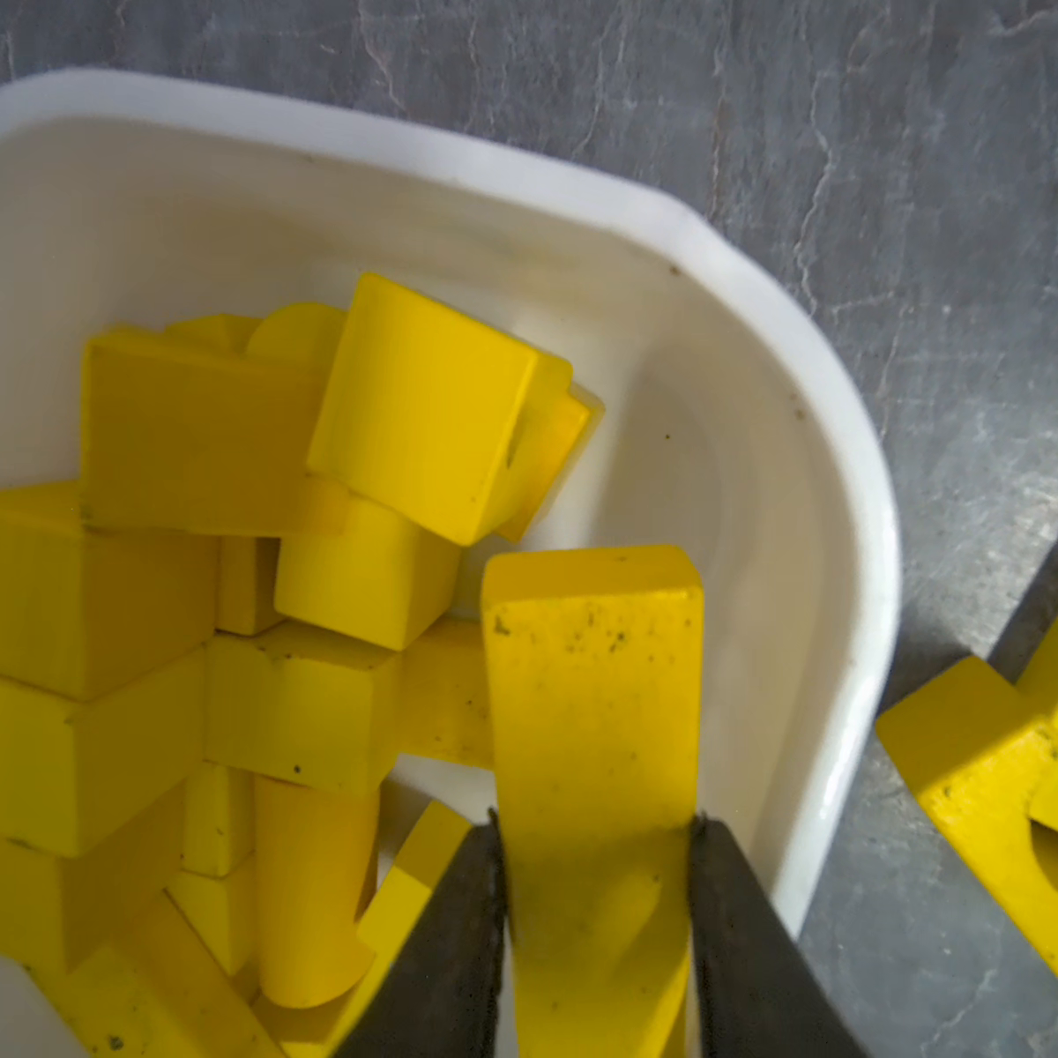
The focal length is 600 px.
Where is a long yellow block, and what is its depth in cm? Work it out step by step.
Position in the image: (594, 695)
Endpoints: (497, 801), (696, 801)
Span in pixels = 696 - 497 = 199 px
True span ~ 2.7 cm
Distance from the camera = focal length * true span / span in pixels = 600 * 2.7 / 199 = 8.1 cm
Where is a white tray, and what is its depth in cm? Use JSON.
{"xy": [833, 442], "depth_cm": 7.4}
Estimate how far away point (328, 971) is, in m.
0.15
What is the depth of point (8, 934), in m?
0.12
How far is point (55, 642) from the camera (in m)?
0.10
